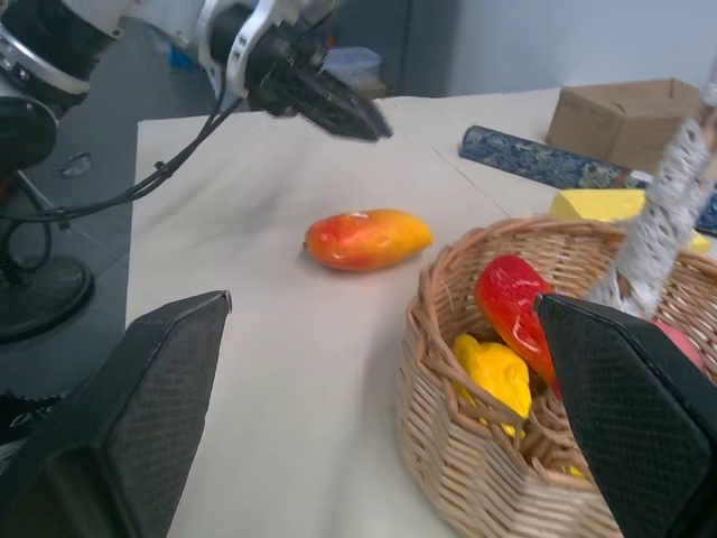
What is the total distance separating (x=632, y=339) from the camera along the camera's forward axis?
71 millimetres

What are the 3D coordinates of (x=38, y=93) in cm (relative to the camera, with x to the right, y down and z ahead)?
(-22.1, -12.3, 30.7)

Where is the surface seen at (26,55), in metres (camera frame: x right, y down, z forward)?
(-0.218, -0.143, 0.292)

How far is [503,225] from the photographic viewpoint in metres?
0.293

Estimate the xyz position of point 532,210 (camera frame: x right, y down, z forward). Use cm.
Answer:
(20.5, -6.6, 49.9)

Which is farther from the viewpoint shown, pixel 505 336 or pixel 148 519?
pixel 505 336

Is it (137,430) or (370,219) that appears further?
(370,219)

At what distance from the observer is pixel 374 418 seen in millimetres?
277

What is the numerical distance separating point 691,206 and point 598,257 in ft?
0.521

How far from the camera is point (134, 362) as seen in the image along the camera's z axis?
0.063 meters

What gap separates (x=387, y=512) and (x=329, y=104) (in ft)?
0.806

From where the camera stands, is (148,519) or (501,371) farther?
(501,371)

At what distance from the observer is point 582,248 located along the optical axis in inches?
12.09

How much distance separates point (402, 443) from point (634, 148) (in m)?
0.530

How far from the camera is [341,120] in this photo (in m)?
0.295

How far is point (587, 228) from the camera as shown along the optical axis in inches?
11.72

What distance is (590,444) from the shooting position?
0.080m

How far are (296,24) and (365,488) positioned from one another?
0.291 metres

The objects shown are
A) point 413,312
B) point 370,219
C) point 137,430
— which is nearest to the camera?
point 137,430

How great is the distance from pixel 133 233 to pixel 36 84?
0.147 metres

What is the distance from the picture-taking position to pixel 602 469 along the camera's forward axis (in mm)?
76

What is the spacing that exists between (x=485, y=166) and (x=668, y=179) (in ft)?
1.420

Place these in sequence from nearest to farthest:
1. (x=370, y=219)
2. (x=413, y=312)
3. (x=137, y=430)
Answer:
(x=137, y=430) < (x=413, y=312) < (x=370, y=219)
